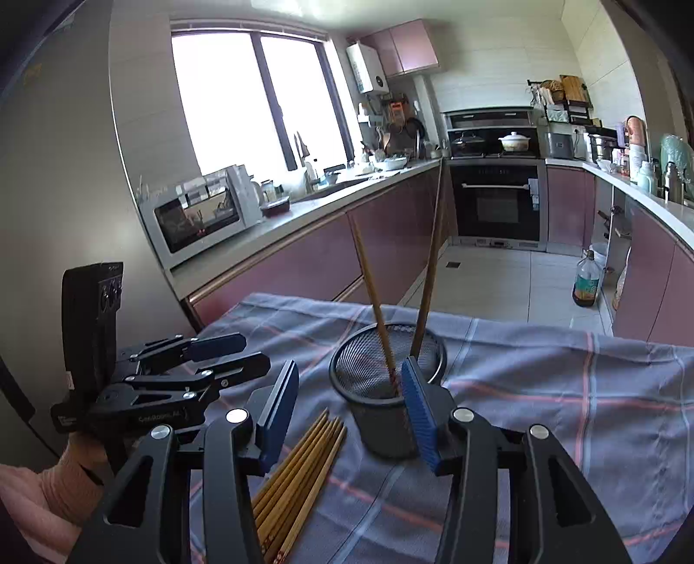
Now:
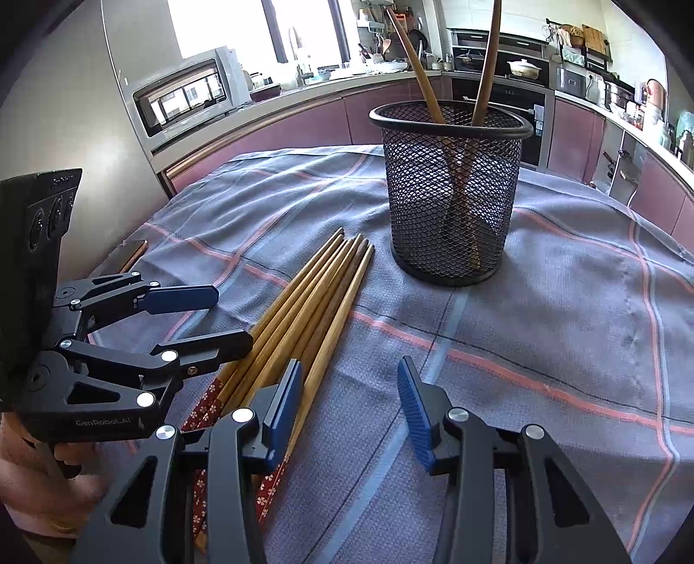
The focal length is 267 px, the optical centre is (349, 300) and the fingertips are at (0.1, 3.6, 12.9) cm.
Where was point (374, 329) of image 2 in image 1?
[340, 489]
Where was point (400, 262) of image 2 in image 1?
[362, 441]
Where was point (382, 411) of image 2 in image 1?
[340, 535]
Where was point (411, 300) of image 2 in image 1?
[365, 471]
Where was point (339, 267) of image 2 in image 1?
[322, 444]
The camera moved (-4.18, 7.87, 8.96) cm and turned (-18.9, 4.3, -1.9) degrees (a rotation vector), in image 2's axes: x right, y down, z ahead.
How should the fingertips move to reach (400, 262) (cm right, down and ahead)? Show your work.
In image 1: (362, 441)
Lens distortion: too large to triangulate
Depth ≈ 17.2 cm
Right of the camera = (x − centre x) × depth ÷ focal length = (400 − 349) × 17.2 ÷ 267 = 3.3 cm
Down from the camera = (y − centre y) × depth ÷ focal length = (262 − 300) × 17.2 ÷ 267 = -2.4 cm
Offset = (right, down, depth) − fingertips = (3.3, -2.4, 17.2) − (0.1, 3.6, 12.9) = (3.2, -6.0, 4.3) cm
Between the fingers? no
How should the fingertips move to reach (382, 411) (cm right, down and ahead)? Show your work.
In image 1: (340, 535)
Lens distortion: too large to triangulate
Depth ≈ 11.5 cm
Right of the camera ≈ 1.6 cm
Down from the camera ≈ 5.1 cm
Offset = (right, down, depth) − fingertips = (1.6, 5.1, 11.5) − (0.1, 3.6, 12.9) = (1.5, 1.5, -1.4) cm
Between the fingers? maybe
